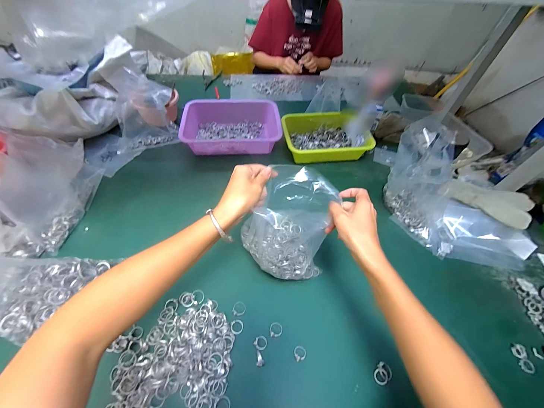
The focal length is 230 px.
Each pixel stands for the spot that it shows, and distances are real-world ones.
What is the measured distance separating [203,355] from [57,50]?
864 millimetres

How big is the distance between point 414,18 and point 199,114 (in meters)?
1.980

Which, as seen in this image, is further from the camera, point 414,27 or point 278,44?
point 414,27

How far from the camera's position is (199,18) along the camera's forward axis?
1564 millimetres

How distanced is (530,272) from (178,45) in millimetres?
2100

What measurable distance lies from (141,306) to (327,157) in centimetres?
60.4

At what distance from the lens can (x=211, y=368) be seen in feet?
1.264

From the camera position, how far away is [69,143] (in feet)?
2.228

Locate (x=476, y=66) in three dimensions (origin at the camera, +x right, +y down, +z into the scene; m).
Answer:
(0.621, -0.418, 0.692)

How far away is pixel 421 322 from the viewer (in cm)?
26.4

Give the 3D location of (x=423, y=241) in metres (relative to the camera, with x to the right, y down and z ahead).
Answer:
(0.379, 0.093, 0.573)

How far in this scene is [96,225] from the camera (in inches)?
22.20

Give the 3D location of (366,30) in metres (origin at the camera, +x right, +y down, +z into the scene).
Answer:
(0.734, -1.357, 1.781)

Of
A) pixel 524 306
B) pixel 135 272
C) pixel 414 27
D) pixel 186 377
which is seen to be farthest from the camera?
pixel 414 27

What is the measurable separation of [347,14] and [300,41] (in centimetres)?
87.2

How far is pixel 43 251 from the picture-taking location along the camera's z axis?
1.656 feet

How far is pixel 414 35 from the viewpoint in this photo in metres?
1.852

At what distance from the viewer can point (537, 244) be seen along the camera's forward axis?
1.889 ft

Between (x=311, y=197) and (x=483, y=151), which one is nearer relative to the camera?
(x=311, y=197)

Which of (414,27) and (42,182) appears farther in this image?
(414,27)

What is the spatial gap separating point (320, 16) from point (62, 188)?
1.018 metres

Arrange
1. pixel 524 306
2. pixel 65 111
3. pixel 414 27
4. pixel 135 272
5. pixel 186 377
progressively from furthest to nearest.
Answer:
pixel 414 27 → pixel 65 111 → pixel 524 306 → pixel 186 377 → pixel 135 272

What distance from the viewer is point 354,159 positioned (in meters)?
0.739
